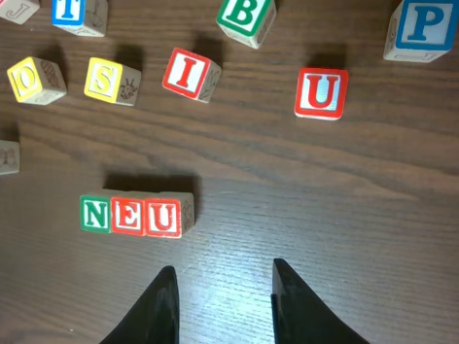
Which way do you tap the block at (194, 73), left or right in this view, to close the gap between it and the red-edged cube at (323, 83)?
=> Right
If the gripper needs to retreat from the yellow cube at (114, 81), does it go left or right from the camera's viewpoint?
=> Right
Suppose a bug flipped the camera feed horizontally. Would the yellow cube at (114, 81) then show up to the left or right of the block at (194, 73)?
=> Right
